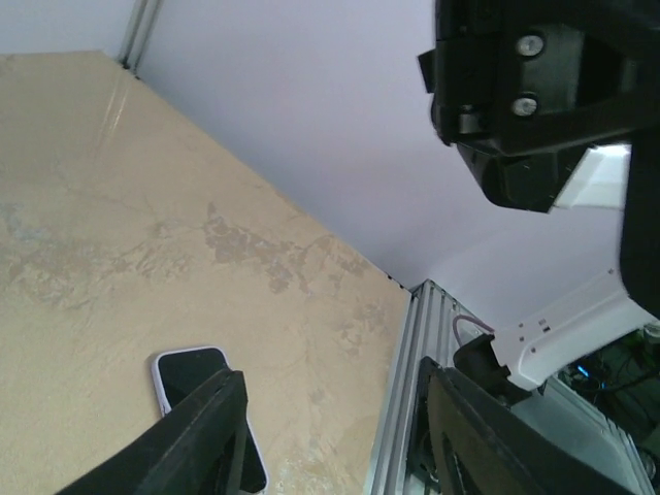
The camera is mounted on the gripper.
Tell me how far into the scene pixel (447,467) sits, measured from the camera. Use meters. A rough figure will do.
About 0.09 m.
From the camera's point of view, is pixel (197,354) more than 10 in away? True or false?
True
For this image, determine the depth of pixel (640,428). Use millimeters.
2666 mm from the camera.
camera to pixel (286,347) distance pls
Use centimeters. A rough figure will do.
It's about 50 cm away.
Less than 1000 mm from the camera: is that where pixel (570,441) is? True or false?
True
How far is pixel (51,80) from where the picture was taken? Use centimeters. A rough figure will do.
Approximately 57 cm.
